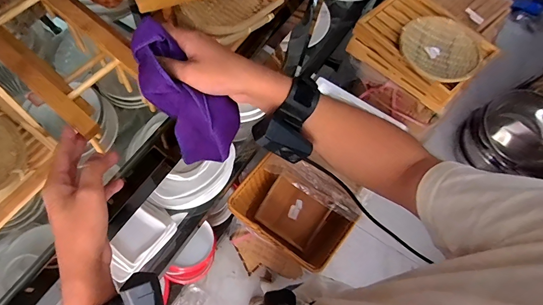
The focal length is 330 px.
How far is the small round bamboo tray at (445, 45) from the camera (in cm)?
103.8
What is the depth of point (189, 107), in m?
0.362
